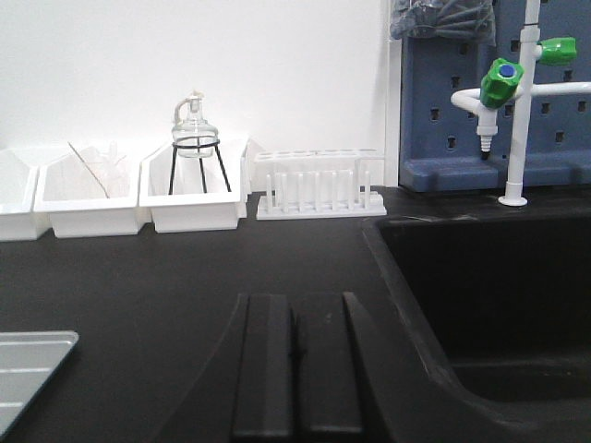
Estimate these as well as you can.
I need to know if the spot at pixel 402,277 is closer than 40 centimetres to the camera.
no
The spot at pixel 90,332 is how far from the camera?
47.6 centimetres
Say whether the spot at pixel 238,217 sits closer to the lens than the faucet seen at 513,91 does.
no
